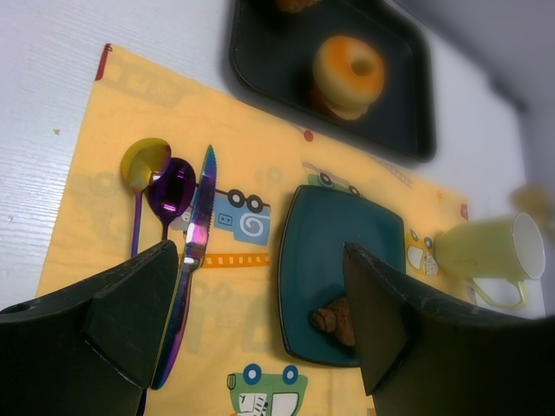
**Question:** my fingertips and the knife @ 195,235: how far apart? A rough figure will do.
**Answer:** 17 cm

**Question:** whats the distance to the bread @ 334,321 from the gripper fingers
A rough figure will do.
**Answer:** 22 cm

